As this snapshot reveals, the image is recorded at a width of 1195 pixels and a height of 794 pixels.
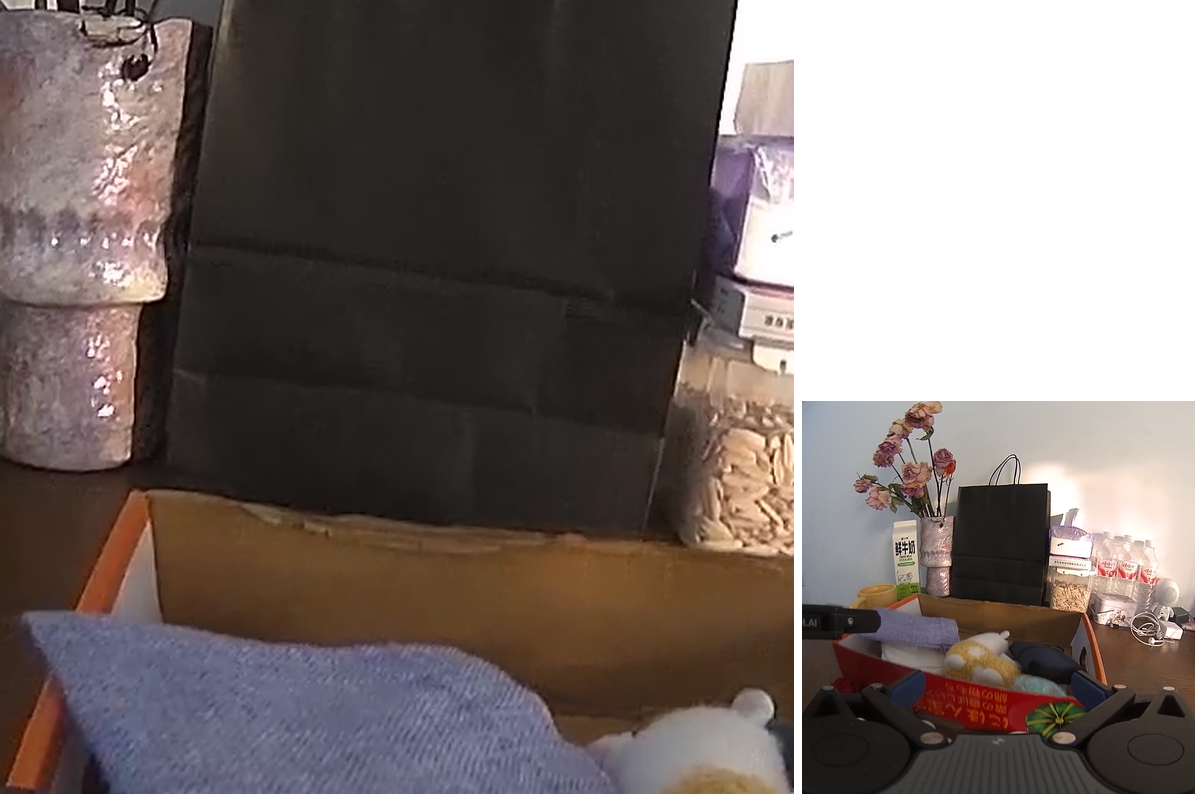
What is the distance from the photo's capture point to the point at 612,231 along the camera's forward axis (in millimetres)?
551

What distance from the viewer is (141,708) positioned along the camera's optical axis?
0.807 ft

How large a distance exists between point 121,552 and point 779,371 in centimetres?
35.4

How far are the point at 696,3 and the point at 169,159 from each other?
271mm

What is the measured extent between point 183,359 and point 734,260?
27.6cm

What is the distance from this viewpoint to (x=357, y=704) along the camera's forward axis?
289 millimetres

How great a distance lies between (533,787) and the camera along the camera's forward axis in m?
0.277

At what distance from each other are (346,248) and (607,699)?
261 mm

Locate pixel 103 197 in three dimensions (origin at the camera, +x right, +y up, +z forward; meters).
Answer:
(-0.144, 0.100, 0.542)

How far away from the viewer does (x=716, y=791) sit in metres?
0.262

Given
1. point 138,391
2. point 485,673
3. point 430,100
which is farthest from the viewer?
point 138,391

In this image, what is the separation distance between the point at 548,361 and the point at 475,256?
0.064 metres

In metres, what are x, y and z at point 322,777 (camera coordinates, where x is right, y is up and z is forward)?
(-0.017, -0.084, 0.242)

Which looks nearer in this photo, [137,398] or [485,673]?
[485,673]

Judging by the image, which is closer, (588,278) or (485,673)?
(485,673)

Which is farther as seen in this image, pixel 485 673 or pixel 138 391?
pixel 138 391

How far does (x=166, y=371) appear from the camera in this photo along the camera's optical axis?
61.1 centimetres

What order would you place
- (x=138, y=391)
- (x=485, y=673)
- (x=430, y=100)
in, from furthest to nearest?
(x=138, y=391)
(x=430, y=100)
(x=485, y=673)

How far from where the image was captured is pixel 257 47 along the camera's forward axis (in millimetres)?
538

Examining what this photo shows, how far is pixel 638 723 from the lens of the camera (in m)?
0.399

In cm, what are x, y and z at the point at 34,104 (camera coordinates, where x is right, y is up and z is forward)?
(-17.6, 14.5, 52.5)

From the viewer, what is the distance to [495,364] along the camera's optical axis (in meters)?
0.571

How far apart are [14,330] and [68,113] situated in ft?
0.397
